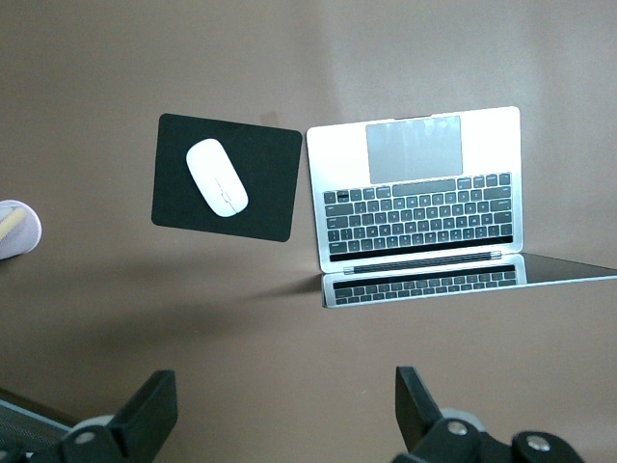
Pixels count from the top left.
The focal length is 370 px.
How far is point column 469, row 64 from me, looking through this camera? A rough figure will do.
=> The z-distance from the camera to point column 469, row 64 is 52 cm.
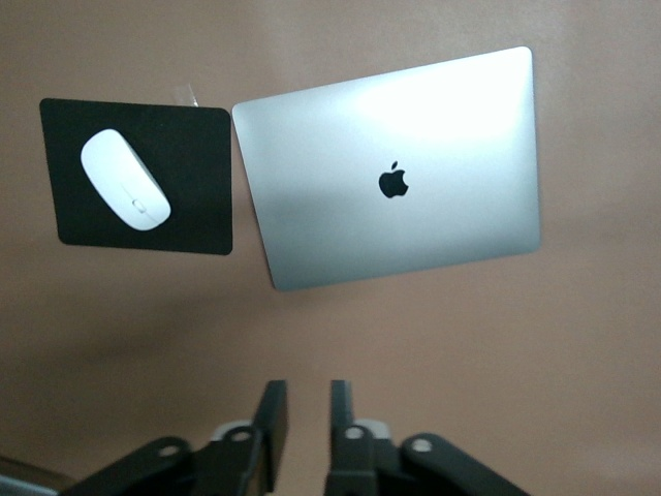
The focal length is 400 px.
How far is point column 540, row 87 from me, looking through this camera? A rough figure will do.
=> The z-distance from the camera to point column 540, row 87 is 40 cm.
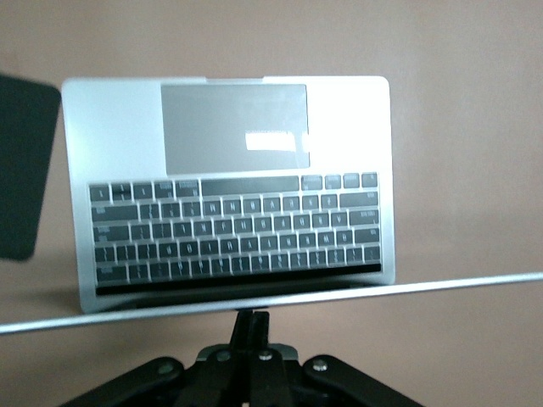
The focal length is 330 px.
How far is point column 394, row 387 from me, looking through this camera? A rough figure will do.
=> The z-distance from the camera to point column 394, row 387 is 35 cm.
